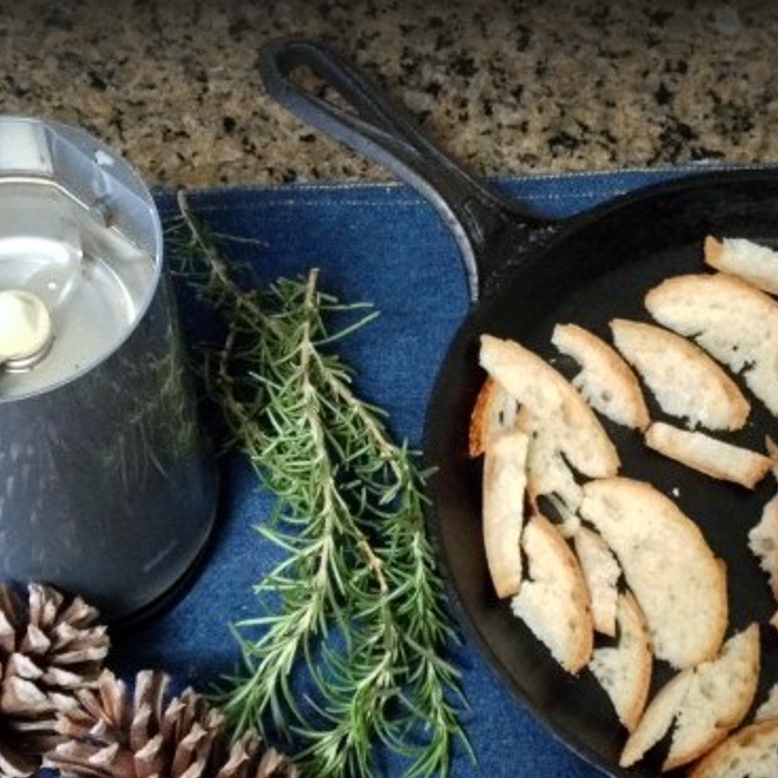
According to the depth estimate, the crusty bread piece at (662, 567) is 0.729m from the camera.
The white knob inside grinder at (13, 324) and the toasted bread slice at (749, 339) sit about 0.264m from each other.
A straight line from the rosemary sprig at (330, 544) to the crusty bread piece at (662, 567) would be 0.110m long.
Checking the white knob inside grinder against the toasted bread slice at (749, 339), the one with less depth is the white knob inside grinder.
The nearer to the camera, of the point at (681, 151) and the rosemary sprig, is the rosemary sprig.
